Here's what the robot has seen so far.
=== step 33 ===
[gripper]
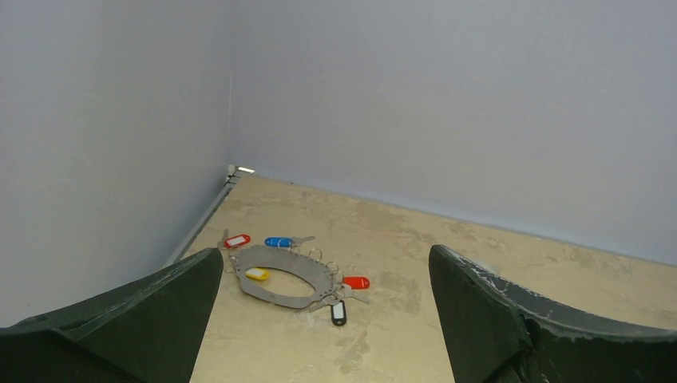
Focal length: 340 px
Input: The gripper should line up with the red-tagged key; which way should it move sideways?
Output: Right
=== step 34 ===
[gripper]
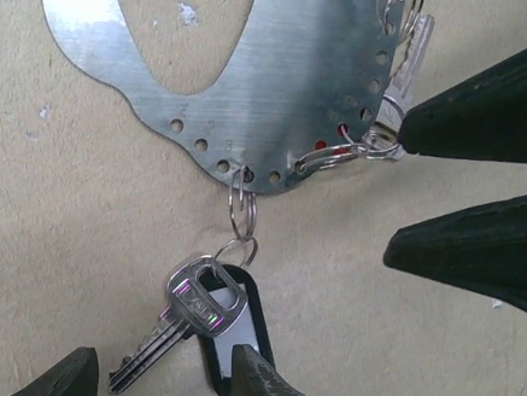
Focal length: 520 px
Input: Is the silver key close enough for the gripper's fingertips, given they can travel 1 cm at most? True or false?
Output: False
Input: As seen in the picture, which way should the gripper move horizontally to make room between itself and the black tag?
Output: Left
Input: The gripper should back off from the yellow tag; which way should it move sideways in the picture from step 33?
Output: Right
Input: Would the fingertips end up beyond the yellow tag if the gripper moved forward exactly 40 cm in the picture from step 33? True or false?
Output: True
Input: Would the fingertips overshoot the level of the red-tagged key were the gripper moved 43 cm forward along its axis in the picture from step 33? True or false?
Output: True
